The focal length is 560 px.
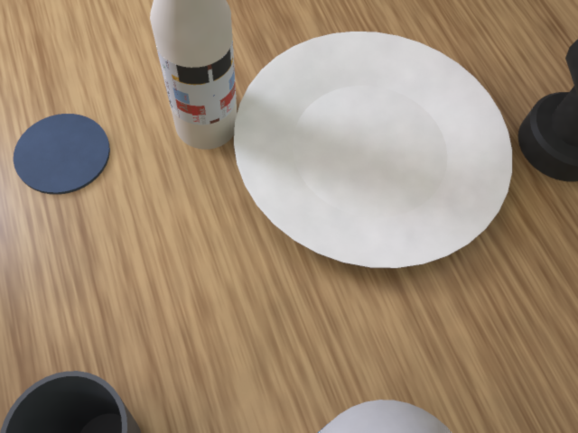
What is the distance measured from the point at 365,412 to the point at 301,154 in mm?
317

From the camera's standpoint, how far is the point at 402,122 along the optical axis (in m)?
0.545

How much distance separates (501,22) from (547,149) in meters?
0.190

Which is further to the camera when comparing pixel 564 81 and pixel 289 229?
pixel 564 81

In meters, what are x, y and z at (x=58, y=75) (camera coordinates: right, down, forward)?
(-0.230, -0.141, 0.554)

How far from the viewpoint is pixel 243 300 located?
0.463 metres

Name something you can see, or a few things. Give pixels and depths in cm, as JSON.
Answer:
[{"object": "coaster", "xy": [61, 153], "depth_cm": 51.1}, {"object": "plate", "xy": [373, 149], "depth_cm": 53.0}]

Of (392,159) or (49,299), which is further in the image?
(392,159)

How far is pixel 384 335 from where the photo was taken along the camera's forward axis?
0.456 meters

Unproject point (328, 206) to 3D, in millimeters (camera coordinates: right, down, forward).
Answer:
(35, -9, 500)

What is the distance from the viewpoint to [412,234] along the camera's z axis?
0.485 meters

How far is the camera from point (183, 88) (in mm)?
447

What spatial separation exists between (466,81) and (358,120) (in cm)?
11.6

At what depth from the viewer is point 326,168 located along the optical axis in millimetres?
518

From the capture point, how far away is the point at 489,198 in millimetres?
495

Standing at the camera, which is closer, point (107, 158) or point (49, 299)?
point (49, 299)

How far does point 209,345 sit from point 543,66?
1.477 ft

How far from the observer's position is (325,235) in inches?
18.71
